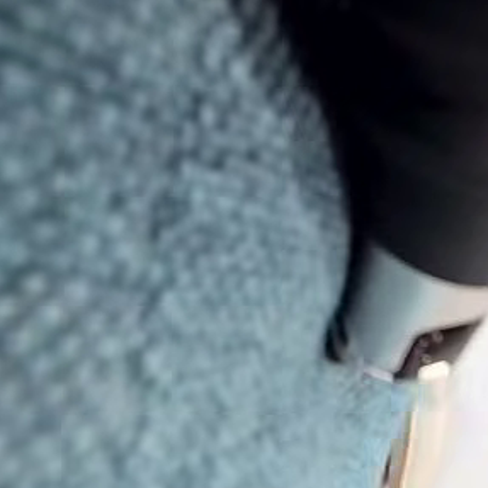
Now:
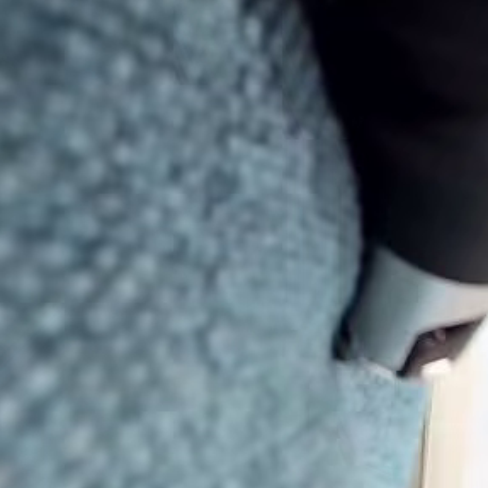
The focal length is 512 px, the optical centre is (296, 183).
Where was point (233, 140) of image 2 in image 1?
moved
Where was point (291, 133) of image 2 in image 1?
moved
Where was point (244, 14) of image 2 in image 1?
moved
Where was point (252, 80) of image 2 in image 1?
moved
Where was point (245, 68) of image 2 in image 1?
moved
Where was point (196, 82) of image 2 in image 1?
moved
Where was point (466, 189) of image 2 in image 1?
on the gripper
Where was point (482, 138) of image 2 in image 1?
on the gripper
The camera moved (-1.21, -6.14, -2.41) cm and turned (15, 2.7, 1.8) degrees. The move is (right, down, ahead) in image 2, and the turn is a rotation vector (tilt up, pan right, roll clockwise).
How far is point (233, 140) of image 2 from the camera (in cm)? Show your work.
Match in image 1: it moved, so can't triangulate
Depth by eye ≈ 6.1 cm
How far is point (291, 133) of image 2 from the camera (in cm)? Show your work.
Match in image 1: it moved, so can't triangulate
Depth by eye ≈ 7.0 cm
